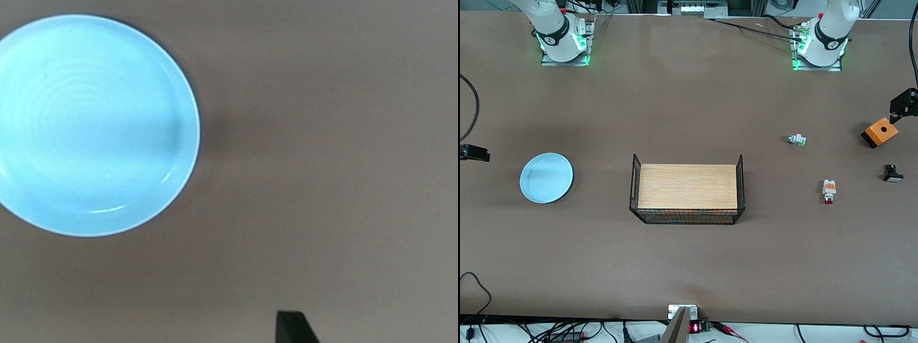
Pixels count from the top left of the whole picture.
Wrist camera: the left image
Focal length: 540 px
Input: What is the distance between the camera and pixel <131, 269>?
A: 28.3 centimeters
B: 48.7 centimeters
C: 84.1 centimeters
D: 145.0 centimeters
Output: B
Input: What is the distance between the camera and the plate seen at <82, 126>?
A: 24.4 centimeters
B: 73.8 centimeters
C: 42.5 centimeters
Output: C
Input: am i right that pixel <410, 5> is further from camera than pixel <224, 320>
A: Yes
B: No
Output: B
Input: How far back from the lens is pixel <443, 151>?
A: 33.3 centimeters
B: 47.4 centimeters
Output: B
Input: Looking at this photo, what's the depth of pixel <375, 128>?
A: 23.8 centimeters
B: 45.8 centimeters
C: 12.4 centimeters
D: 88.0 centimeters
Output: B
